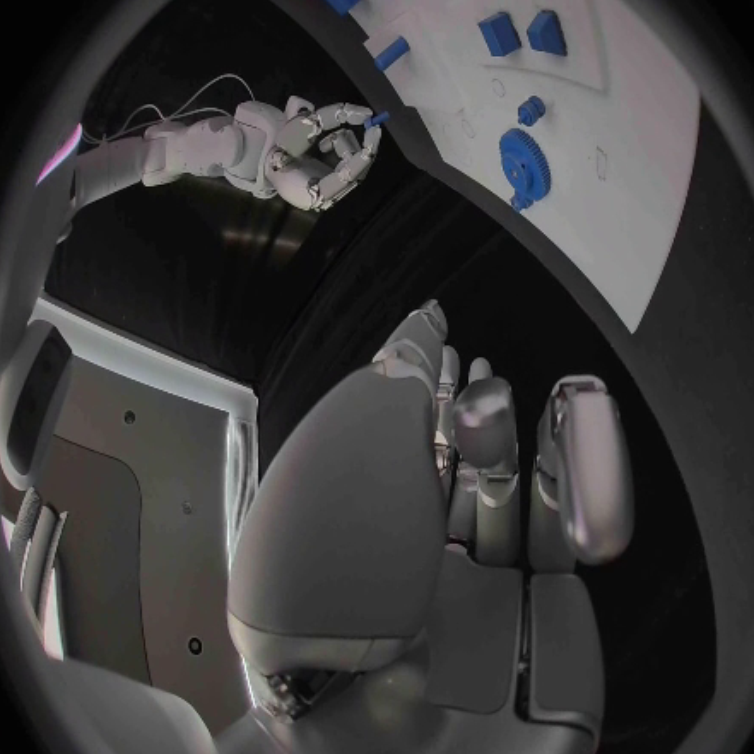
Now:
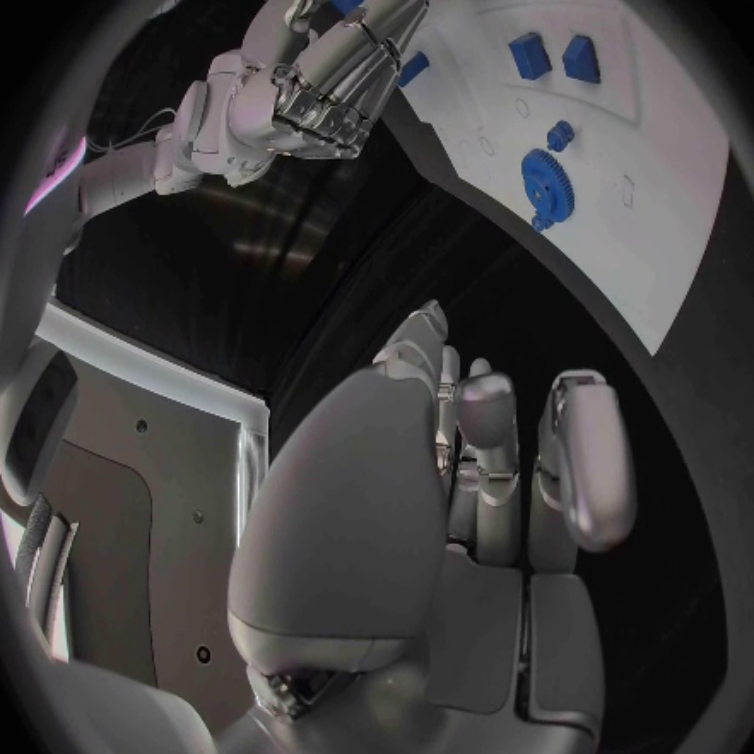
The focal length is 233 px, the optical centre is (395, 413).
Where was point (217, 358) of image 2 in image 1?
[206, 347]
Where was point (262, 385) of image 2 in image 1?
[250, 374]
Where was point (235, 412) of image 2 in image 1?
[223, 402]
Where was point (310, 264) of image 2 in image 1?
[298, 250]
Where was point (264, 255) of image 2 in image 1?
[251, 242]
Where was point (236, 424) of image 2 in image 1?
[225, 414]
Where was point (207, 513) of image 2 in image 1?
[196, 504]
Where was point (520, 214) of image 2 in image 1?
[500, 195]
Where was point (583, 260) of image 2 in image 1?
[562, 238]
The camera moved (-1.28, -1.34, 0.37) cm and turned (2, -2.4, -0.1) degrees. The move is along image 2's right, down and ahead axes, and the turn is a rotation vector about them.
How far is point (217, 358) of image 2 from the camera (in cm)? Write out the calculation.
In image 1: (206, 347)
Lens distortion: too large to triangulate
Depth by eye ≈ 116.3 cm
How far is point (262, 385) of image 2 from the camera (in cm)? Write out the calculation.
In image 1: (250, 374)
Lens distortion: too large to triangulate
Depth by eye ≈ 143.1 cm
